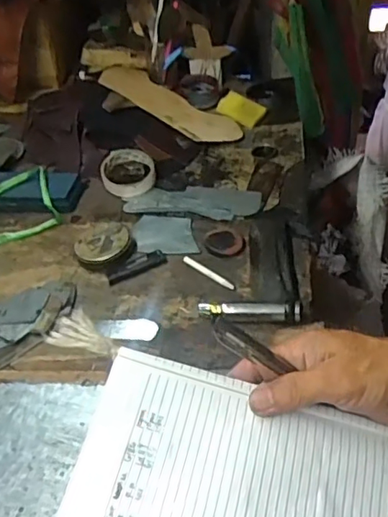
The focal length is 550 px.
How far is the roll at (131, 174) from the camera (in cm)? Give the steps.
Opposite edges: (99, 174), (155, 174)
Actual size across the view ≈ 9.2 cm
Size in pixels = 155 - 99 = 56 px
Depth = focal length × actual size / size in pixels = 550 × 9.2 / 56 = 90.4 cm
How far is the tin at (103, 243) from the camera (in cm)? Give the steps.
Opposite edges: (73, 246), (132, 246)
Actual size across the view ≈ 8.2 cm
Size in pixels = 132 - 73 = 59 px
Depth = focal length × actual size / size in pixels = 550 × 8.2 / 59 = 76.4 cm
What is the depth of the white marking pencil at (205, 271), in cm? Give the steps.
Opposite edges: (183, 258), (235, 289)
Actual size across the view ≈ 7.9 cm
Size in pixels = √((235 - 183)² + (289 - 258)²) = 61 px
Depth = focal length × actual size / size in pixels = 550 × 7.9 / 61 = 71.2 cm
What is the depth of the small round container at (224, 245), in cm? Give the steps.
Opposite edges: (203, 243), (245, 243)
Actual size across the view ≈ 5.9 cm
Size in pixels = 245 - 203 = 42 px
Depth = focal length × actual size / size in pixels = 550 × 5.9 / 42 = 77.3 cm
